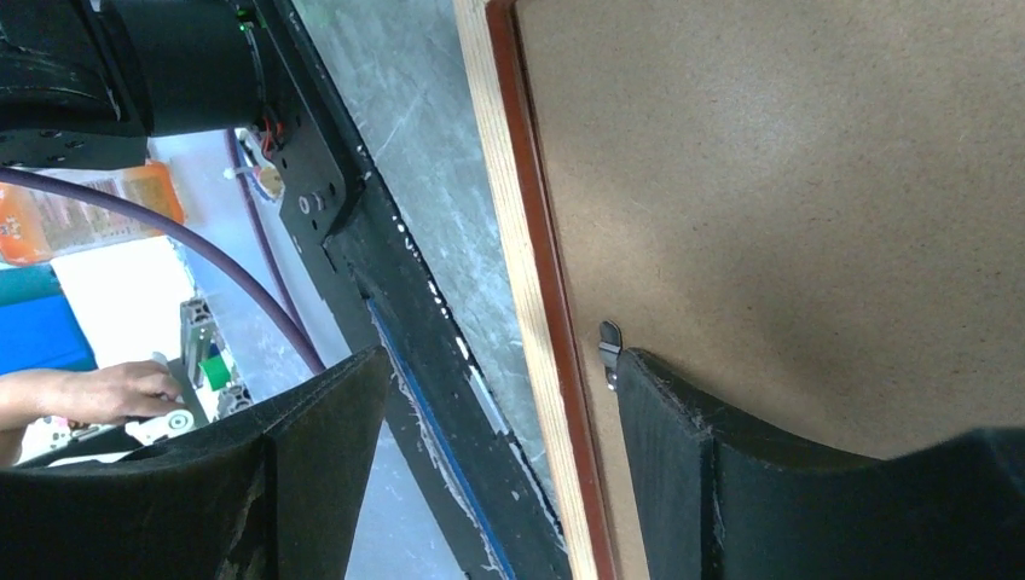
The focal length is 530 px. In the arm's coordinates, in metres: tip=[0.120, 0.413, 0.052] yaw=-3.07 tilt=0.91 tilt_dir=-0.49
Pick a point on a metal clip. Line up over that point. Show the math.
Metal clip: pixel (613, 332)
Spot straight below the gripper: (555, 327)
Error right in the image ≈ 0.017 m
Error up in the image ≈ 0.003 m
Image right, in the arm's axes = (cos(yaw), sin(yaw)) = (cos(-3.07), sin(-3.07)) = (-0.997, -0.072)
Image up, in the arm's axes = (-sin(yaw), cos(yaw)) = (0.072, -0.997)
Move = error right × image right + error up × image up = 0.017 × (-0.997, -0.072) + 0.003 × (0.072, -0.997) = (-0.017, -0.004) m
Target = tip + move = (0.120, 0.413) + (-0.017, -0.004) = (0.103, 0.409) m
Length of the move = √((-0.017)² + (-0.004)²) = 0.017 m
Lined up before moving (within 0.02 m)? 0.017 < 0.02, so yes
